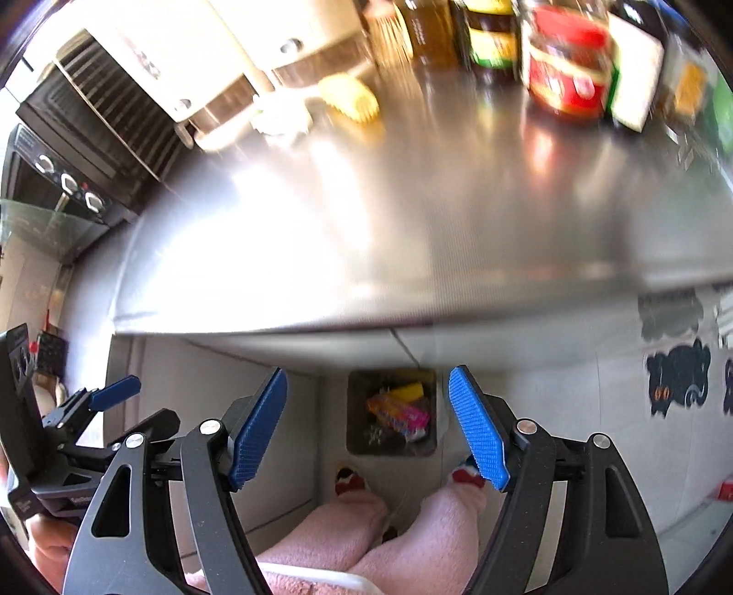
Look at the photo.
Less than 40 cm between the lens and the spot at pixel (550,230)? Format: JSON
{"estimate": true}
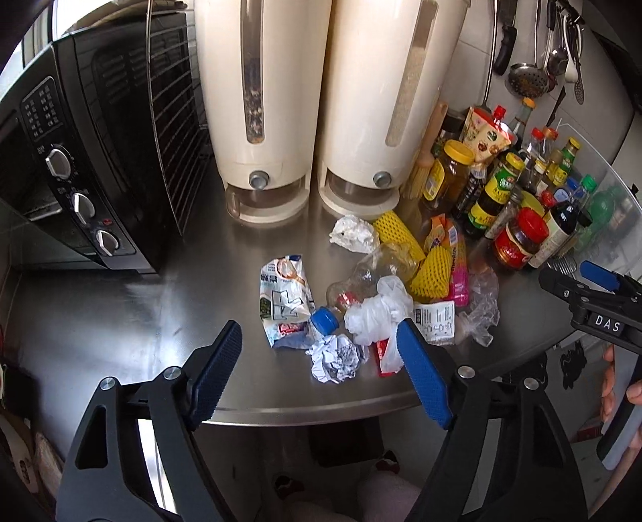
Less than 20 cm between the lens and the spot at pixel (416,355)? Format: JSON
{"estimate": true}
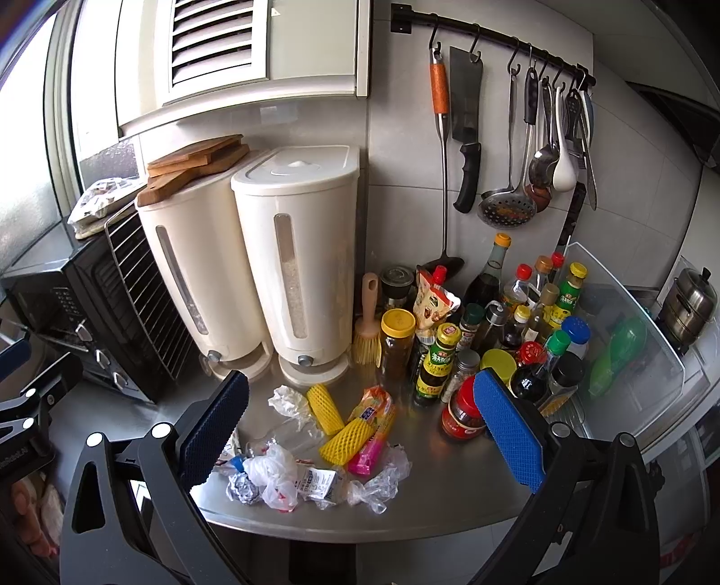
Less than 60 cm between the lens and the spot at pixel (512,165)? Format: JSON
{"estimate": true}
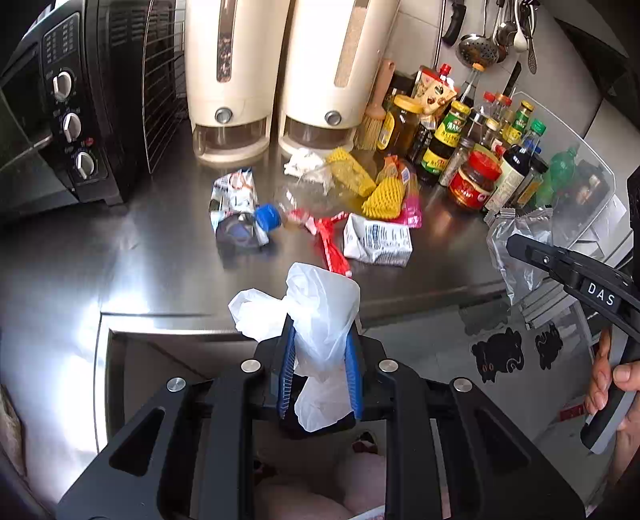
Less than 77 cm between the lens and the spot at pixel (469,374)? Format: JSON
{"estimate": false}
